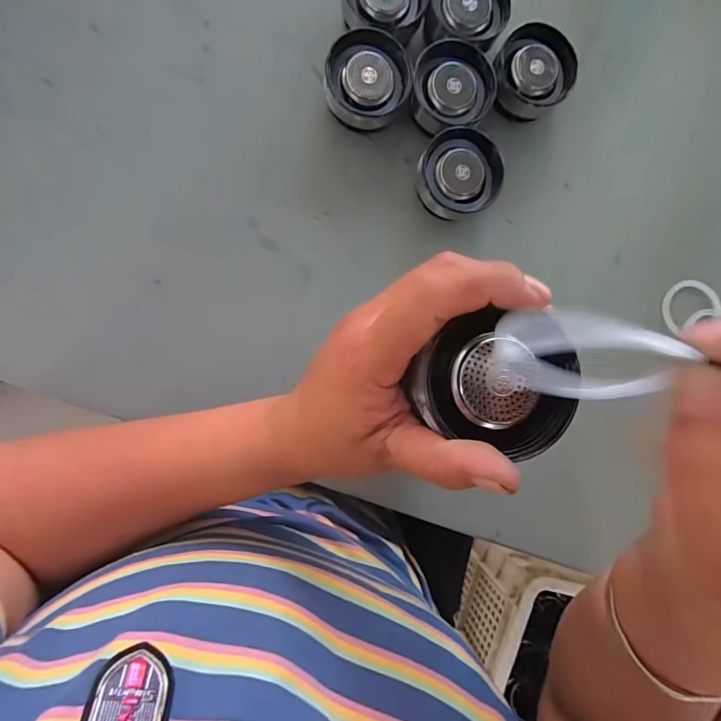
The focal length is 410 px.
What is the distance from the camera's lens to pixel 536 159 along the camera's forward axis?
38.0 cm

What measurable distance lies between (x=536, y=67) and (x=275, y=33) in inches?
8.70

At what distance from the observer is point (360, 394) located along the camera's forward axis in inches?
7.13

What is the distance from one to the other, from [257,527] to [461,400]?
0.193m

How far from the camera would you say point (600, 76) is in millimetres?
374

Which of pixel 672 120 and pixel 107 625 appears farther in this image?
pixel 672 120

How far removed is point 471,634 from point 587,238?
0.746 m

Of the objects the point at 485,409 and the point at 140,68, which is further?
the point at 140,68

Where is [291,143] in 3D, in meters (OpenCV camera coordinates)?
(-0.058, -0.183, 0.349)

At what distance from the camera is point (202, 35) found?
34.2 cm

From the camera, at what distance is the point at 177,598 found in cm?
18.8

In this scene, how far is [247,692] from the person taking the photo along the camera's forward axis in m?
0.175

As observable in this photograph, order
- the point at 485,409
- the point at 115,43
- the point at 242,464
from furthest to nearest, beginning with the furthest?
the point at 115,43, the point at 242,464, the point at 485,409

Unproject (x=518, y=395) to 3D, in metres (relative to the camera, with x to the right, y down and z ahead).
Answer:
(0.067, 0.015, 0.177)

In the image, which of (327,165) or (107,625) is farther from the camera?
(327,165)

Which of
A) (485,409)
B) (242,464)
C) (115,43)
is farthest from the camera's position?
(115,43)

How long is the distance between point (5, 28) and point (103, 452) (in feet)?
1.115

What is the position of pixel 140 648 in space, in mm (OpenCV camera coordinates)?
(-87, 114, 164)

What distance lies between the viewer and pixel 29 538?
229mm

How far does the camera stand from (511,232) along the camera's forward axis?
37.1 centimetres

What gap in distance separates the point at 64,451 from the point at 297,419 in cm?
14.4

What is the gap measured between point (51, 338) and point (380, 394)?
0.950 feet

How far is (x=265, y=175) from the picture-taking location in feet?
1.135
